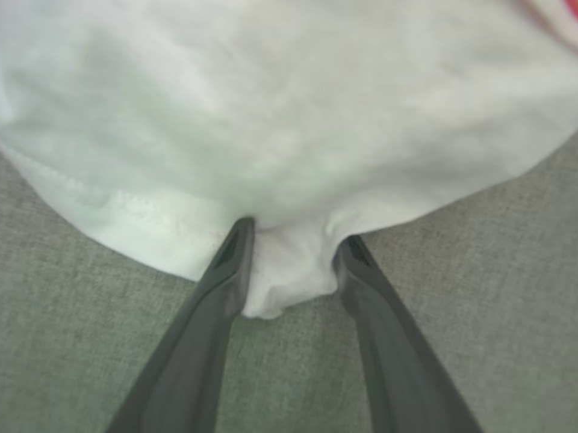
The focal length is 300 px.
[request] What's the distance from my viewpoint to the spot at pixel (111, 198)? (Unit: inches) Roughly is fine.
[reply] about 3 in
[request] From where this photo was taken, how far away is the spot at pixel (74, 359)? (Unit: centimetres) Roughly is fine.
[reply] about 8 cm
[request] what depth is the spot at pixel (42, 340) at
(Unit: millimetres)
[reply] about 83 mm
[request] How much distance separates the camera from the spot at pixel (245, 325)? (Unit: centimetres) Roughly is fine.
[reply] about 9 cm
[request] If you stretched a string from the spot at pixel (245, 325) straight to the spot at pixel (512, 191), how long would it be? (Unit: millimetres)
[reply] about 96 mm
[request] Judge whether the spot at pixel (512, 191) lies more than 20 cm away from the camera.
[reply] nope
